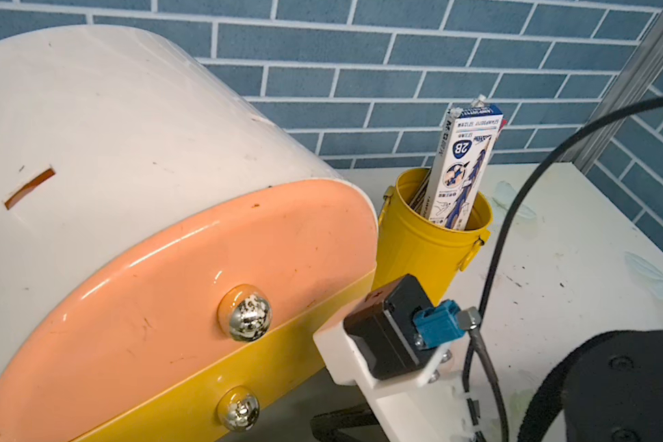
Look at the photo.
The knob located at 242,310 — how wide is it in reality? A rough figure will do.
23 mm
